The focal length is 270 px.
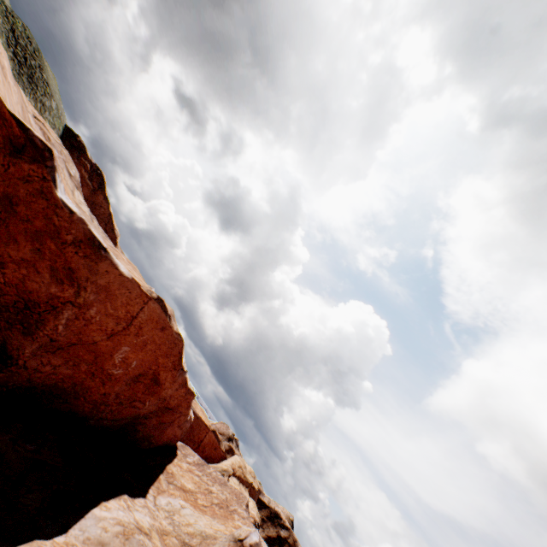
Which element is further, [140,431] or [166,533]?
[140,431]

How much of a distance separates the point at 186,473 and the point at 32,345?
19.1 metres

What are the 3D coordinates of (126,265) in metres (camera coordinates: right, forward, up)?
(-9.17, 17.11, 0.51)

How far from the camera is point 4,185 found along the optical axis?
1155 cm

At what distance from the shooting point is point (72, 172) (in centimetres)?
2141

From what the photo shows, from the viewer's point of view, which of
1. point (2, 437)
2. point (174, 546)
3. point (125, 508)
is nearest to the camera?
point (2, 437)

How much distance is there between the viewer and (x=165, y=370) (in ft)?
64.2

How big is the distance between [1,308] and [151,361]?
27.2 ft

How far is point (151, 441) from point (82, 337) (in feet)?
54.0

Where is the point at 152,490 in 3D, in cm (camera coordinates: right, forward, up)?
(-877, 1984, -1572)

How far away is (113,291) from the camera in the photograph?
1388 cm

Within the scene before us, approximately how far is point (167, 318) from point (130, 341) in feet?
8.18

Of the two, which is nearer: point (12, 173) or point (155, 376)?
point (12, 173)

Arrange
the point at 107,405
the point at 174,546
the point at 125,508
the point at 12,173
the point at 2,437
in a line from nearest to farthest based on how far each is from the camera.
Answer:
the point at 12,173 < the point at 2,437 < the point at 125,508 < the point at 174,546 < the point at 107,405

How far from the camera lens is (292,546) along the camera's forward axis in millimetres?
41438

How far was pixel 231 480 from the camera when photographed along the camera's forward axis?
3762cm

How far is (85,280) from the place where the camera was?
12.9 metres

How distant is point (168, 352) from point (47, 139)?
664 inches

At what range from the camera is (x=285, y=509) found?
4991 centimetres

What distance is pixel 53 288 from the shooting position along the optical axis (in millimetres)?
12422

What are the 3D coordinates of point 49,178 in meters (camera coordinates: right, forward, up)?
(-9.70, 11.82, 4.12)

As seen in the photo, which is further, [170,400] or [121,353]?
[170,400]

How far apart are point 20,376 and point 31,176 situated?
33.3ft
